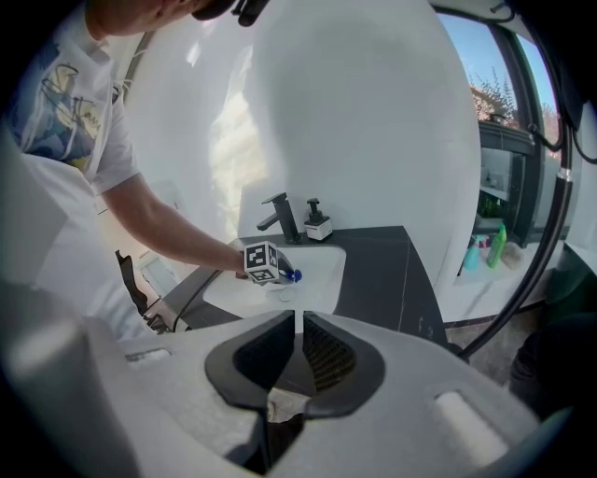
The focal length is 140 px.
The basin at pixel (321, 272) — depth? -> Estimated at 444 mm.
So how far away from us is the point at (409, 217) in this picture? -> Approximately 403 mm.
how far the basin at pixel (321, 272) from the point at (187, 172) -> That's roughly 932 mm.
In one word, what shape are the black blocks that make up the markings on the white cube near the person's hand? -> Square
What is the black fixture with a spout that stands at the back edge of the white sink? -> It is a faucet.
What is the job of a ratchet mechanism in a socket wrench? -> It lets the handle swing back freely while turning the fastener in only one direction.
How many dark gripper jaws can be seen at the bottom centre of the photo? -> Two jaws
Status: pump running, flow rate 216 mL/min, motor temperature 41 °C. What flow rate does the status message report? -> The reported flow rate is 216 mL/min.
